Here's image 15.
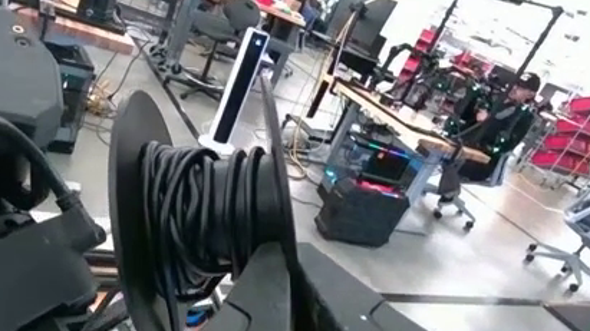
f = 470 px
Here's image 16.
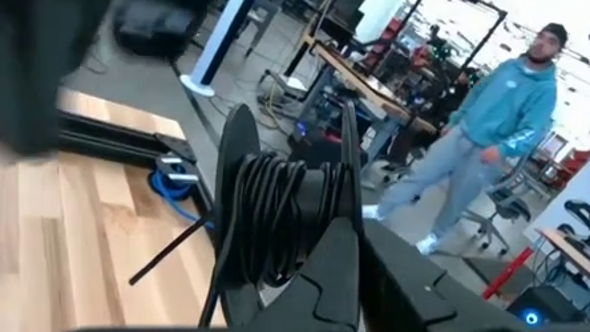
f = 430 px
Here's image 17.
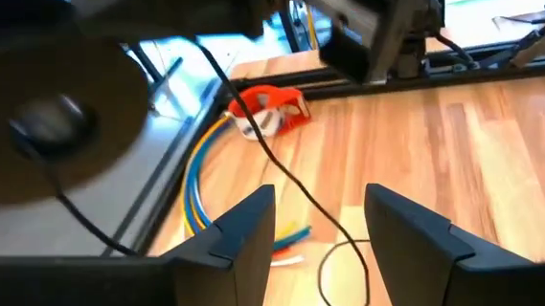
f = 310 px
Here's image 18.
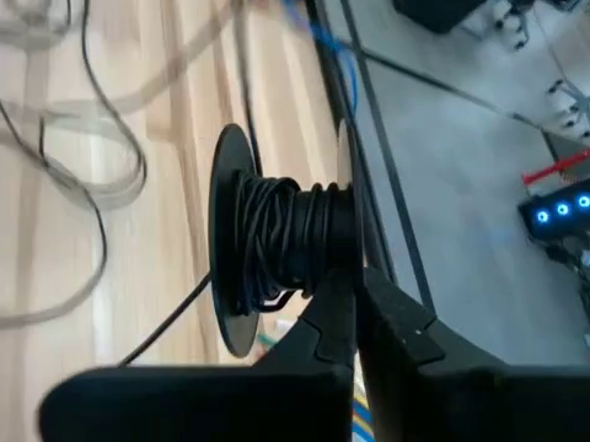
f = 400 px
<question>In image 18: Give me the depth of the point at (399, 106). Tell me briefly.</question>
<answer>2.16 metres.</answer>
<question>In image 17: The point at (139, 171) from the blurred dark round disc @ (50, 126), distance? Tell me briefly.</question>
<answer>Around 2.16 metres, point to point.</answer>
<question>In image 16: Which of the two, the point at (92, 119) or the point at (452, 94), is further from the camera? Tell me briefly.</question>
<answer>the point at (452, 94)</answer>
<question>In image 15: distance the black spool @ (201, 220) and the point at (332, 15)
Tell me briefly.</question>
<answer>Best guess: 5.22 metres.</answer>
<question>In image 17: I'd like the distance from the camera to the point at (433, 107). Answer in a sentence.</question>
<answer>The depth is 0.45 metres.</answer>
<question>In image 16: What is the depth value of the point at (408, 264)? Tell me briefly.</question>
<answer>0.07 metres.</answer>
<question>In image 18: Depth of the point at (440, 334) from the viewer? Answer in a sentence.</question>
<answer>The depth is 0.07 metres.</answer>
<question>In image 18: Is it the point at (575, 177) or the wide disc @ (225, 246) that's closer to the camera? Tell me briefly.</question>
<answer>The wide disc @ (225, 246), I think.</answer>
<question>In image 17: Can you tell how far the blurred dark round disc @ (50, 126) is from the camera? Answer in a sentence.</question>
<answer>I'd say 0.12 metres.</answer>
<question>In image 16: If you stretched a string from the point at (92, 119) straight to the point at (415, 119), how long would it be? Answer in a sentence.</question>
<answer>The distance is about 3.03 metres.</answer>
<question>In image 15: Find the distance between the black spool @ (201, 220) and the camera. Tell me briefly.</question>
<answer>Estimated at 0.11 metres.</answer>
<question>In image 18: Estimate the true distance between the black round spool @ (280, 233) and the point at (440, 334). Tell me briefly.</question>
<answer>About 0.06 metres, straight-line.</answer>
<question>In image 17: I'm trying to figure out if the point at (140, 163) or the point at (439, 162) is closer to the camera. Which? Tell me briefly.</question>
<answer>Looks like the point at (439, 162).</answer>
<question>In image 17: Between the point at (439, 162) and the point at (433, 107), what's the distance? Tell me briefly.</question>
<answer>About 0.11 metres apart.</answer>
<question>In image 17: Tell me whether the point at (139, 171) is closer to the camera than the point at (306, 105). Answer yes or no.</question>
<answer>no</answer>
